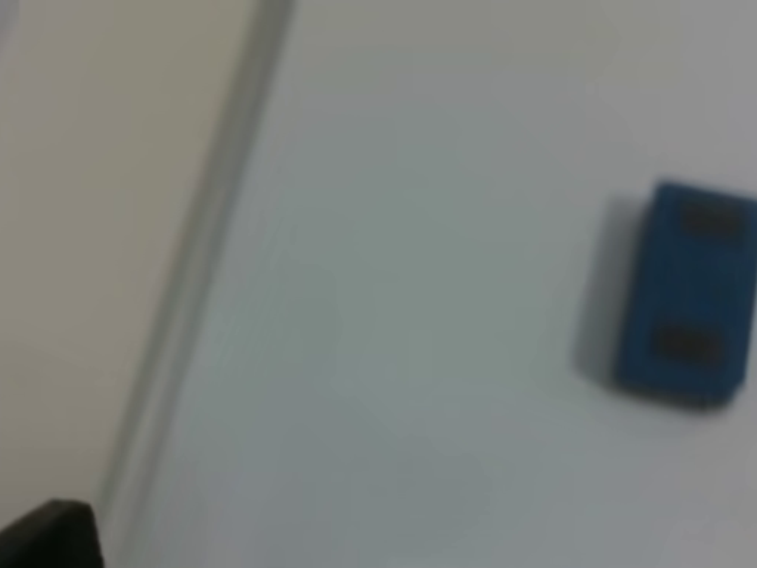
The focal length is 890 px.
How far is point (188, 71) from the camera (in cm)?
50.0
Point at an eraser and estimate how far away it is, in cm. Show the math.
Pixel: (695, 294)
Edge pixels: (667, 403), (712, 191)
Size in pixels = √((712 - 667)² + (403 - 191)²) = 217 px
Physical size ≈ 10.5 cm
Distance from the camera = focal length · physical size / size in pixels = 890 · 10.5 / 217 = 43.1 cm
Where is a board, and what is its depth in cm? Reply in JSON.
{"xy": [412, 443], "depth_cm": 42.1}
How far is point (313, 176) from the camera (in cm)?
47.3
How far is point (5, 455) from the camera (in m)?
0.428
